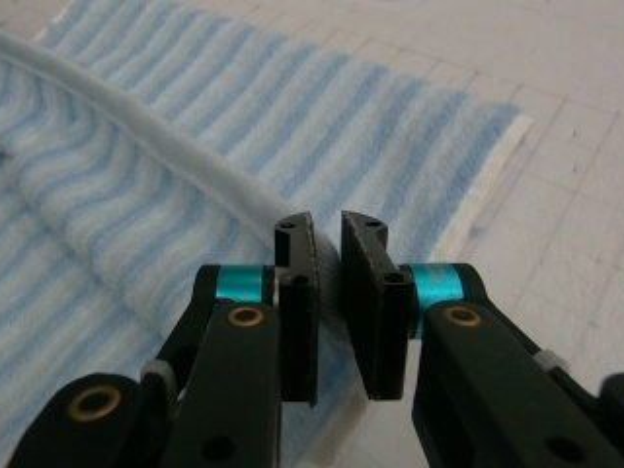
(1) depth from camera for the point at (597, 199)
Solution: It's about 0.159 m away.
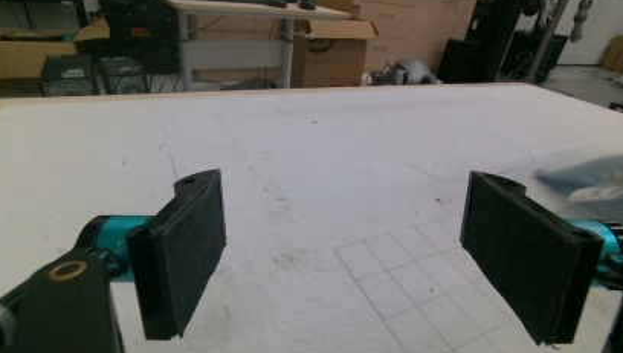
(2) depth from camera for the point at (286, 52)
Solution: It's about 1.912 m away.
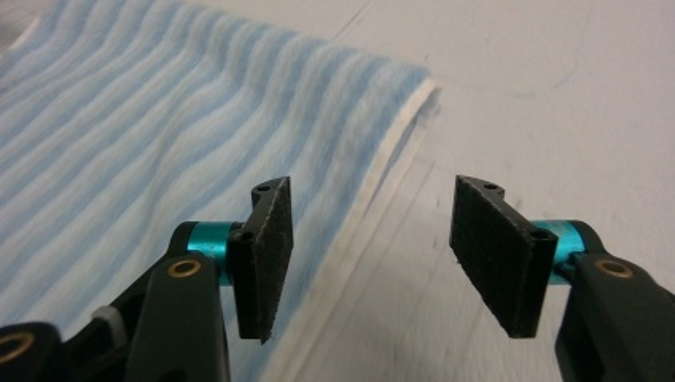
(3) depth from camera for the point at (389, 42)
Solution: It's about 0.212 m away.
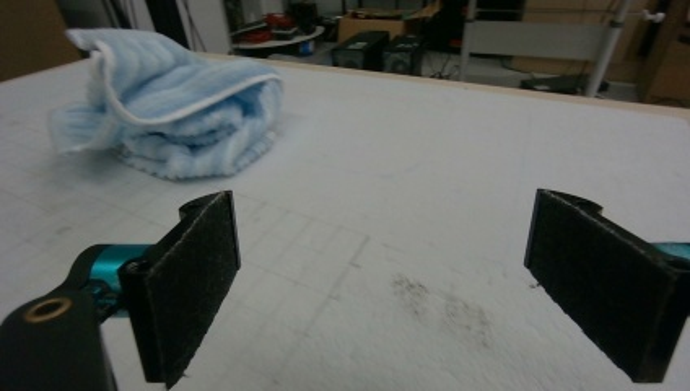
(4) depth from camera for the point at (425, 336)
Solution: It's about 0.158 m away.
